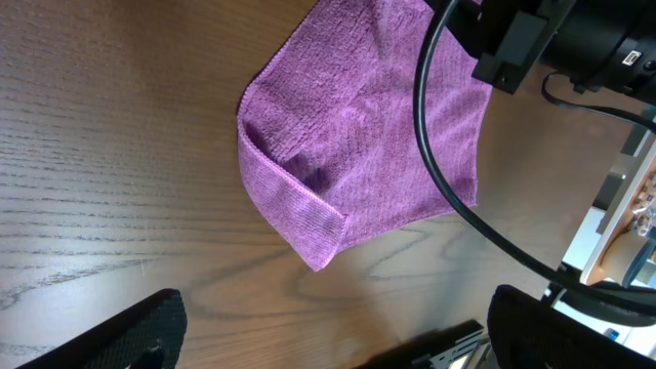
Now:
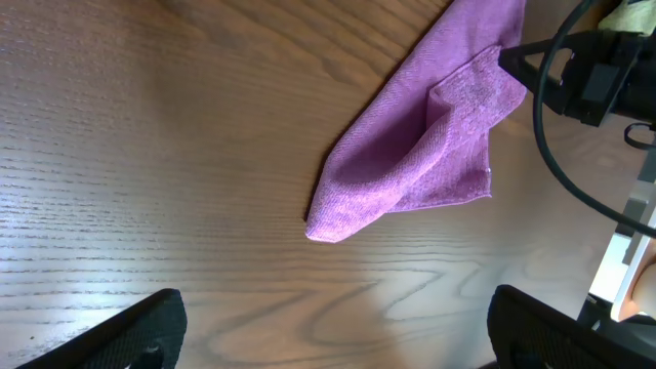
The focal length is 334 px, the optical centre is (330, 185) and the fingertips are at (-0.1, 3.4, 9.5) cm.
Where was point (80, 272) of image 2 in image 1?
[47, 214]
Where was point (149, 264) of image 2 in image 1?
[125, 210]
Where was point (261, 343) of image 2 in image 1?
[246, 296]
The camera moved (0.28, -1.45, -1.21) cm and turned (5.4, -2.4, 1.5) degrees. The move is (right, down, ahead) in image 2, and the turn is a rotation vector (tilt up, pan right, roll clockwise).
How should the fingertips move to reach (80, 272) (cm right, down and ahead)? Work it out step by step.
Match in image 1: (47, 214)
Lens distortion: small
Corrected for the turn = (47, 214) rotated by (-5.4, 2.4, -1.5) degrees = (68, 252)
Disparity in y = 252 - 272 = -20 px
Pixels from centre = 252 - 185 = 67 px
Depth = (focal length * move down - pixels from centre * move ahead) / disparity = (334 * (-1.45) - 67 * (-1.21)) / (-20) = (-484.3 - (-81.07)) / (-20) = -403.23 / (-20) = 20.2 cm
Right of the camera ~ -15.4 cm
Down from the camera ~ 5.3 cm
Offset = (right, down, depth) - fingertips = (-15.4, 5.3, 20.2) - (-0.1, 3.4, 9.5) = (-15.3, 1.9, 10.7) cm
Between the fingers? no
